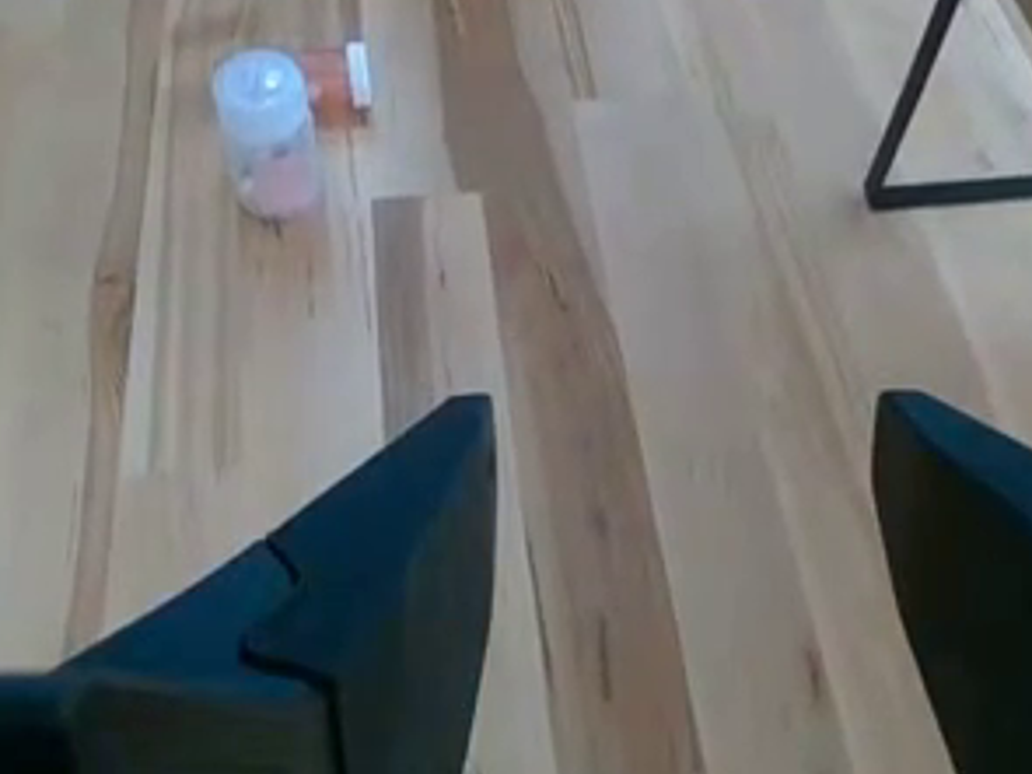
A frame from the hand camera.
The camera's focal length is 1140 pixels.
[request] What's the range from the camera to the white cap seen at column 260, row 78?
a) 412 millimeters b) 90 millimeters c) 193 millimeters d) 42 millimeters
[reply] a
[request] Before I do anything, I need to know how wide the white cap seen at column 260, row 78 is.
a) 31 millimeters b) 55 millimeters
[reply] a
